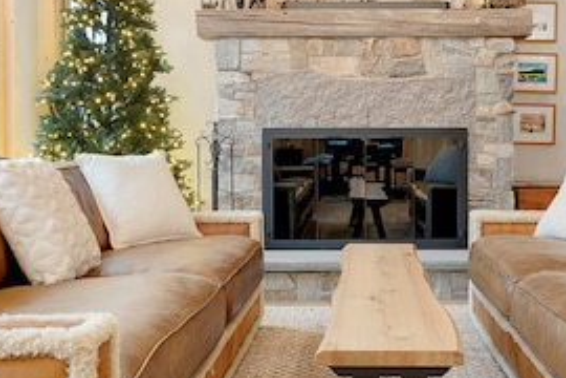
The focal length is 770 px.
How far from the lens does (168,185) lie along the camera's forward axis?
337 cm

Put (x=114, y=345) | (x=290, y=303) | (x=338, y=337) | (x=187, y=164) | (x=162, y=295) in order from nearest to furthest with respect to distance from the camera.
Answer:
(x=114, y=345), (x=338, y=337), (x=162, y=295), (x=290, y=303), (x=187, y=164)

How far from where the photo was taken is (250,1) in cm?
497

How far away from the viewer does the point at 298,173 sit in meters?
4.84

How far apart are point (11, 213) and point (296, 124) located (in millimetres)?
2591

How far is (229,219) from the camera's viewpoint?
356cm

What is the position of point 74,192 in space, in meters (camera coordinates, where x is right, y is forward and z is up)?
(-0.79, 3.07, -0.01)

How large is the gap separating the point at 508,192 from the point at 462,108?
1.99ft

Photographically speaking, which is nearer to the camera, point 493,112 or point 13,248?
point 13,248

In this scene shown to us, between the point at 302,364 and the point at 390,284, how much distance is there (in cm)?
89

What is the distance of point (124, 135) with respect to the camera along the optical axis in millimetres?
5172

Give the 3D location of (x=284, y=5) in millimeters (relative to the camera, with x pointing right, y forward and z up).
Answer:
(14, 5035, 1205)

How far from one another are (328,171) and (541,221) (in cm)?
177

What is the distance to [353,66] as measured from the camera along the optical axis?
188 inches

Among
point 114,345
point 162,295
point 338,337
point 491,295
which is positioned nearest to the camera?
point 114,345

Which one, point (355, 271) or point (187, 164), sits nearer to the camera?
point (355, 271)

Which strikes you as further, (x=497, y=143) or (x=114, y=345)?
(x=497, y=143)

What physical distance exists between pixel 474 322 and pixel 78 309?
6.64 ft

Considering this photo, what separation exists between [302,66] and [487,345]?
2.30 m

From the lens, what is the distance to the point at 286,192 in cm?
484

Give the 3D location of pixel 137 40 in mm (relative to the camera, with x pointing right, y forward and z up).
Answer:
(-961, 5269, 995)

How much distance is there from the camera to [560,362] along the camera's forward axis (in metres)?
1.85

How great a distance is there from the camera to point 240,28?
476cm
